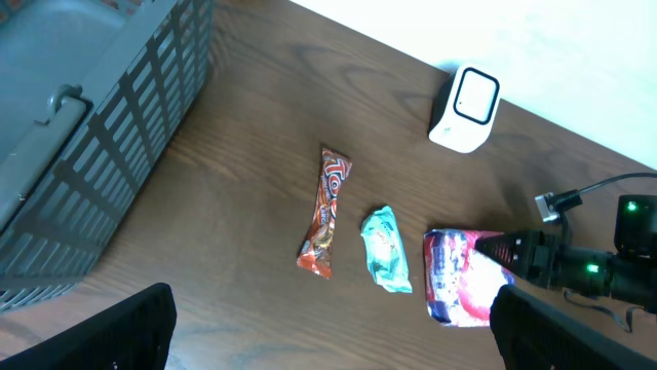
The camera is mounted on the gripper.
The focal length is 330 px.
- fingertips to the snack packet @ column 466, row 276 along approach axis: 28 centimeters.
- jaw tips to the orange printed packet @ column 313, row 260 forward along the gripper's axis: 29 centimeters.
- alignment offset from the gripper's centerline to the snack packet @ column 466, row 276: 19 centimeters to the right and 24 centimeters down.
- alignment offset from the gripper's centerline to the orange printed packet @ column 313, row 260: 2 centimeters to the left and 22 centimeters down.
